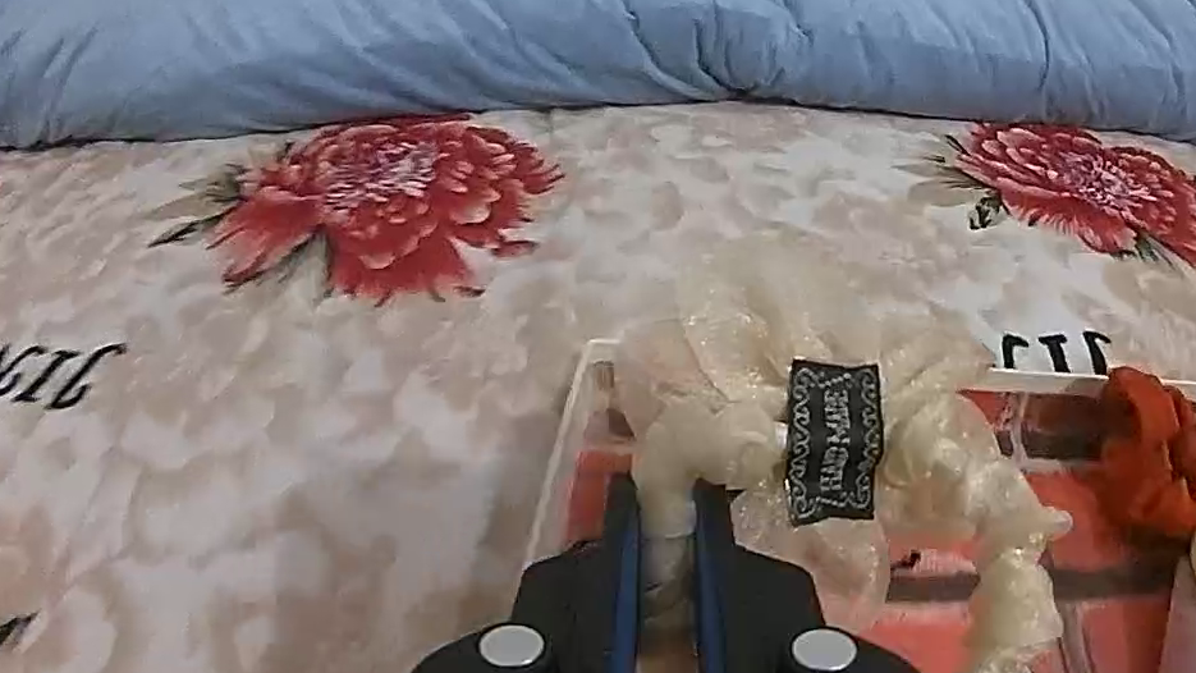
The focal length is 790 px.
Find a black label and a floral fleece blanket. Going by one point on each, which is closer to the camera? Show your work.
Black label: at (832, 402), depth: about 12.1 cm
Floral fleece blanket: at (92, 443), depth: about 32.1 cm
Depths: 12.1 < 32.1
Answer: black label
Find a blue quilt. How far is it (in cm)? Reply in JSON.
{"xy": [242, 27], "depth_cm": 60.1}
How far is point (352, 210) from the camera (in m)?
0.507
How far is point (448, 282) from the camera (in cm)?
45.3
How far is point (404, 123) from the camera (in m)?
0.634
